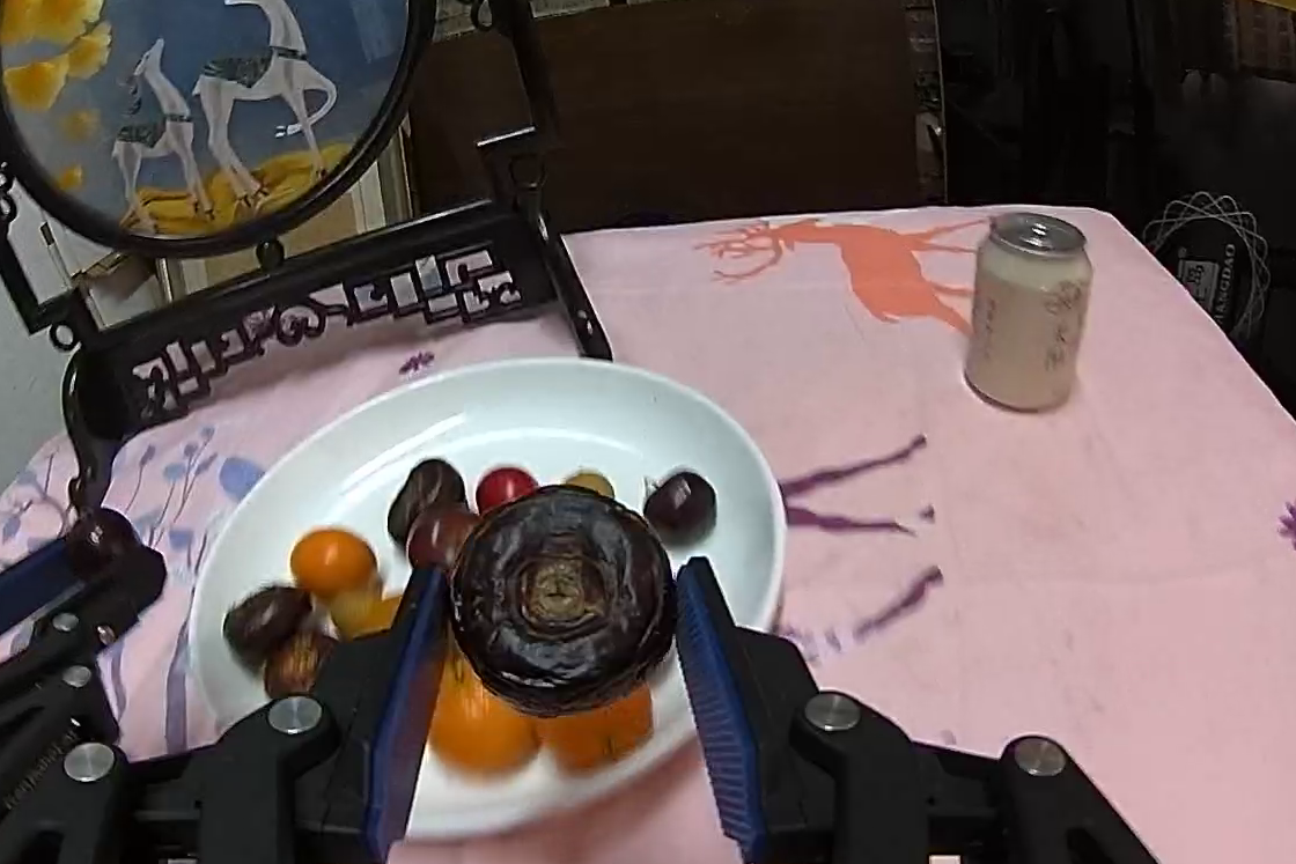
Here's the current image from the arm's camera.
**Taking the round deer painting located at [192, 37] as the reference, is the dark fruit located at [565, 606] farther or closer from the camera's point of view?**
closer

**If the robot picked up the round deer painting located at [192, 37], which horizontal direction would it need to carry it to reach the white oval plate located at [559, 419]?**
right

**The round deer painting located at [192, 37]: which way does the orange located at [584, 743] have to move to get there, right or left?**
left

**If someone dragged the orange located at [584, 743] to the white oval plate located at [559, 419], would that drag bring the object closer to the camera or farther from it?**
farther

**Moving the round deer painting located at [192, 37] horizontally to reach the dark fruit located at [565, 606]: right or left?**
right

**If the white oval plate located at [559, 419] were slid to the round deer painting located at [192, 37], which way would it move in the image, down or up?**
up

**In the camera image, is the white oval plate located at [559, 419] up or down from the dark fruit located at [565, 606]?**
up

